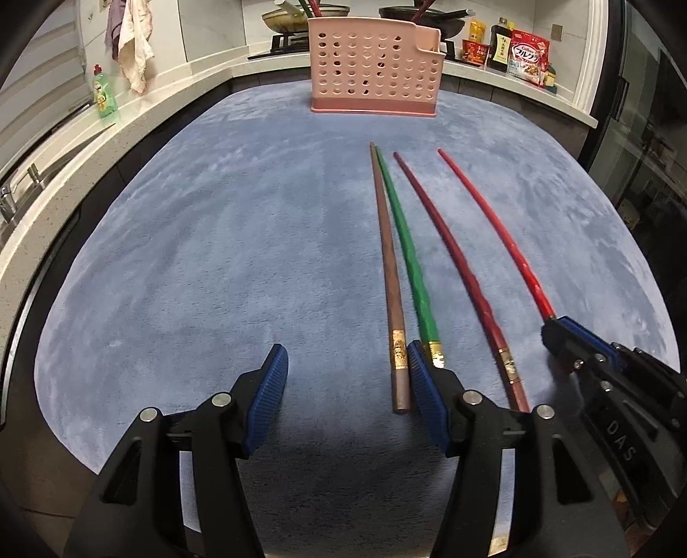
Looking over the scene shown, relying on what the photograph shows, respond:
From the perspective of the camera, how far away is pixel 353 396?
0.365 feet

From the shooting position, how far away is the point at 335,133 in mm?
264

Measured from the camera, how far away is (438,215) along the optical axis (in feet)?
0.582

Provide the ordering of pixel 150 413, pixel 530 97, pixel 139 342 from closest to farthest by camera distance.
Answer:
pixel 150 413 → pixel 139 342 → pixel 530 97

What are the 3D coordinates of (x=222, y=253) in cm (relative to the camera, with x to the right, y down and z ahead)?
(-8.0, -1.6, 15.9)

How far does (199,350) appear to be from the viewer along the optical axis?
0.398ft

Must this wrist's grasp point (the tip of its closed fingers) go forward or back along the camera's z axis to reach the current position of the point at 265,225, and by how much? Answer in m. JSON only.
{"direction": "forward", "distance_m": 0.044}

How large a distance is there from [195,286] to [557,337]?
21.9cm

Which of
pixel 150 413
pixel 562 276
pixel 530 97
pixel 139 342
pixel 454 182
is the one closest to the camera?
pixel 150 413

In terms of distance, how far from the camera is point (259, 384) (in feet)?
0.280

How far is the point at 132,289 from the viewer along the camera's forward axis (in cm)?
14.2

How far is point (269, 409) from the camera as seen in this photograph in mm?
87

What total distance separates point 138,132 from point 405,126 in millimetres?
410

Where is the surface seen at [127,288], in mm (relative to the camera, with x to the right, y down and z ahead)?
(-156, 7, 143)

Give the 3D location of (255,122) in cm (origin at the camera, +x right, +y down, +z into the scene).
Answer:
(-12.1, -21.2, 30.0)

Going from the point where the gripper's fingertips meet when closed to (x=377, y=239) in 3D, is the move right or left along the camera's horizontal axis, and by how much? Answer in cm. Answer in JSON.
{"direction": "right", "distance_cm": 2.1}

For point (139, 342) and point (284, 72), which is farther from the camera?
point (284, 72)

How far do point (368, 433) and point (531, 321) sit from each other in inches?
4.60

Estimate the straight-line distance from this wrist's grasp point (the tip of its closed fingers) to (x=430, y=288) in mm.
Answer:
59

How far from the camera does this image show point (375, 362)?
4.76 inches

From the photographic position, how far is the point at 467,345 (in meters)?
0.124

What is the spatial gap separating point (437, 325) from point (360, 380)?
0.050m

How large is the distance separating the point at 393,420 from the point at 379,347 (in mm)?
37

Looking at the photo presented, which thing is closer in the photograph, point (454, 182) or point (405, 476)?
point (405, 476)

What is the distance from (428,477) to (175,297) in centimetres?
16.8

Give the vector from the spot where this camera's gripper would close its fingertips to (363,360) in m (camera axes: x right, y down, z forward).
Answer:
(0.009, 0.004, -0.009)

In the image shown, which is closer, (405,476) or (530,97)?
(405,476)
